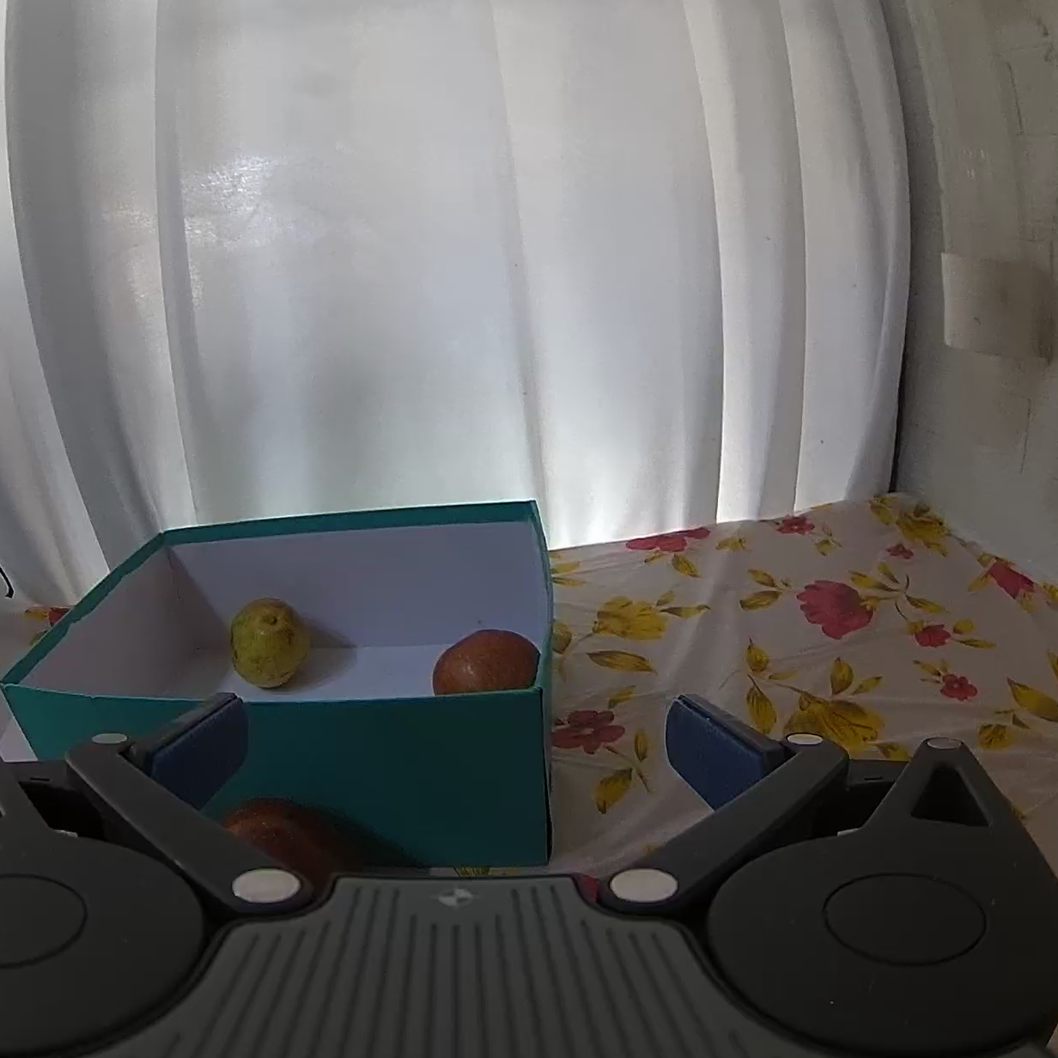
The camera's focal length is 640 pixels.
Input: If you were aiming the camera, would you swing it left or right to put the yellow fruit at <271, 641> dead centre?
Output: left
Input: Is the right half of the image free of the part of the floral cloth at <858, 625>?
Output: no
